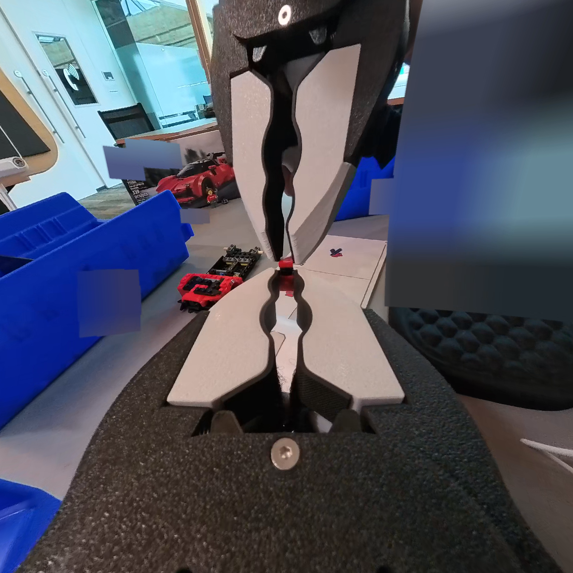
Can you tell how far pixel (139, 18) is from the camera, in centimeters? roughly 393 centimeters
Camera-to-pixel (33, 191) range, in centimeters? roughly 336 centimeters
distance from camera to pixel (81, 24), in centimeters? roughly 369 centimeters
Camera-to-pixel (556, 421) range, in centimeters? roughly 15 centimeters
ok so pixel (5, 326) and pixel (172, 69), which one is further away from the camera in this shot pixel (172, 69)
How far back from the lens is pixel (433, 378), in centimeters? roughly 7 centimeters
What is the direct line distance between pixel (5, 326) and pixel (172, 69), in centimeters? roughly 610 centimeters
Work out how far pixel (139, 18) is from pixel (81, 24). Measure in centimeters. roughly 86 centimeters
